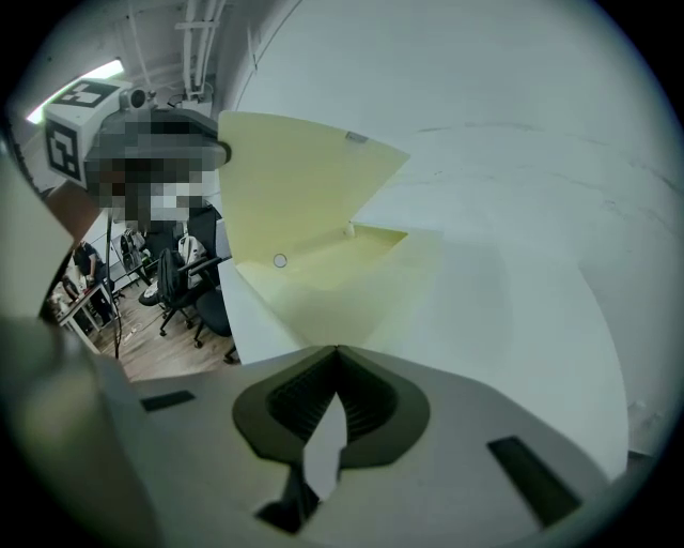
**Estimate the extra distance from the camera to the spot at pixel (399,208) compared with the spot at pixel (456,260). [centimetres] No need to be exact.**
25

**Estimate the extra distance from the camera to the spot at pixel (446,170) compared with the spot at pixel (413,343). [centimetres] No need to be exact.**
20

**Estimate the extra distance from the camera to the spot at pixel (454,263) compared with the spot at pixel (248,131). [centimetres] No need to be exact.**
19

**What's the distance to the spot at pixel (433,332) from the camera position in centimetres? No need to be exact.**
19

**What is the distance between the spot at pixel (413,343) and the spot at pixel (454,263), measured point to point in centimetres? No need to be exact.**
22

